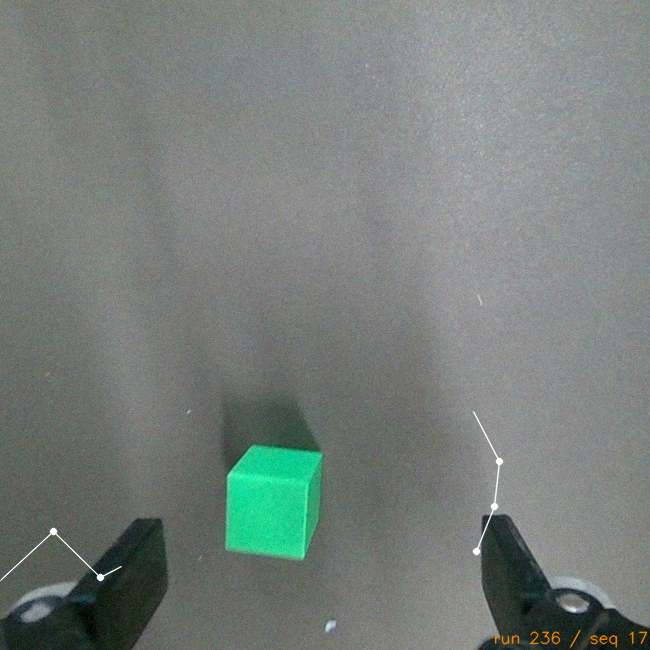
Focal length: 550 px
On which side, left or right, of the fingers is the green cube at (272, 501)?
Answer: left
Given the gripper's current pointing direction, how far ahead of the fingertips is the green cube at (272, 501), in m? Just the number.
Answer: 0.064
